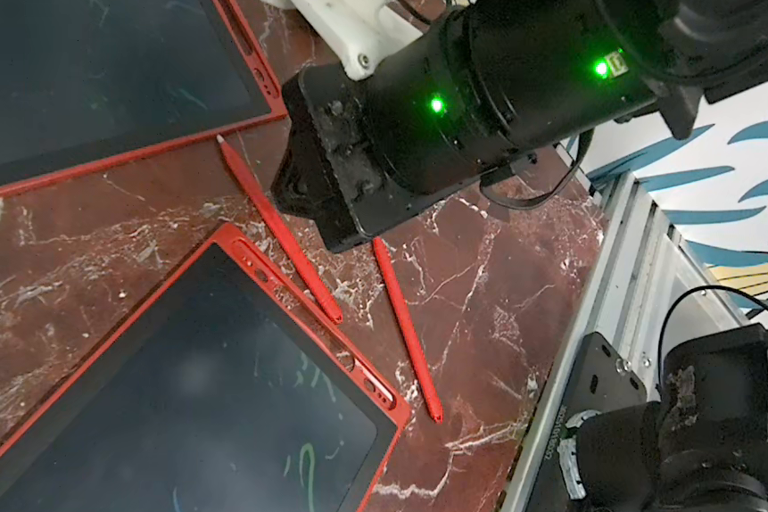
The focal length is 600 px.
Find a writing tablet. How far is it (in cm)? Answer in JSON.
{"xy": [191, 470], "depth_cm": 26.4}
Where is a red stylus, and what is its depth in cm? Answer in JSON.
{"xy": [232, 158], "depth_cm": 33.7}
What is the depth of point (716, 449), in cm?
30.5
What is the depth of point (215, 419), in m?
0.278
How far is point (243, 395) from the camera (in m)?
0.290
